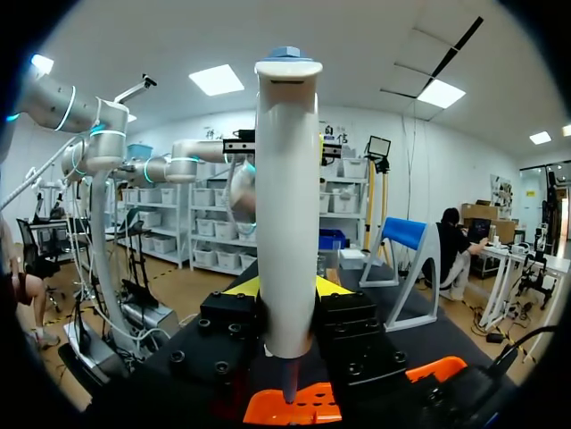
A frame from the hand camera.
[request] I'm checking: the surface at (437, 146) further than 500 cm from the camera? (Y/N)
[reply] N.
